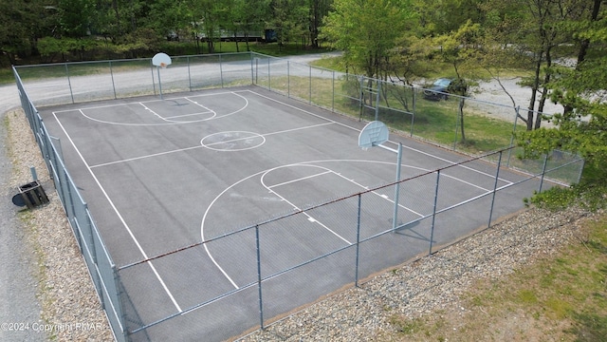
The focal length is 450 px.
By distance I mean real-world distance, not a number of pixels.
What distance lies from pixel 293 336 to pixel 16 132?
20410 millimetres

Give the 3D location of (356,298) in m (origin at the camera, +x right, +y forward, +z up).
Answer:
(1.22, 10.40, -2.95)

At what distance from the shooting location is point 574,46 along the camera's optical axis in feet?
59.7

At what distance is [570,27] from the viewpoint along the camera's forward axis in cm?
1206

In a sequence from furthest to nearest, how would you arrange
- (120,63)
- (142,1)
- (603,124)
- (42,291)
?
(142,1) > (120,63) > (42,291) > (603,124)

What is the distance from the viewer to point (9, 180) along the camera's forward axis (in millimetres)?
16969

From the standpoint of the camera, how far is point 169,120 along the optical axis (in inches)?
979

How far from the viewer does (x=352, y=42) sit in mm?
26031

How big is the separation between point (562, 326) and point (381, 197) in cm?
680

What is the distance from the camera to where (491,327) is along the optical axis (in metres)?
9.64

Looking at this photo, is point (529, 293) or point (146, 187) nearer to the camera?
point (529, 293)

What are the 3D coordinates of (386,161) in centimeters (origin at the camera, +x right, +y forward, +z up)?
(350, 1895, 38)

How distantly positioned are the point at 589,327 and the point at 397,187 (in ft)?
17.7

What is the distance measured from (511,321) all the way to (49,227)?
12.8m

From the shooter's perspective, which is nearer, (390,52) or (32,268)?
(32,268)

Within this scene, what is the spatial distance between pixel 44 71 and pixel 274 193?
84.4 ft

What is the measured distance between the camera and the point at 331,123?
24.8m

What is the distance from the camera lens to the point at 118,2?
1784 inches

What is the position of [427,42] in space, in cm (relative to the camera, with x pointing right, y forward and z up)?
(669, 2430, 694)

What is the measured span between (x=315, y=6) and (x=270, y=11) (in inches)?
264

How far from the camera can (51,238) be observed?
42.2ft

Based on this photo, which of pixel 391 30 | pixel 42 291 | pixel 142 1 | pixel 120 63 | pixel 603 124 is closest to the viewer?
pixel 603 124

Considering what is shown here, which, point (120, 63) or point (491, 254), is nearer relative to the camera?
point (491, 254)
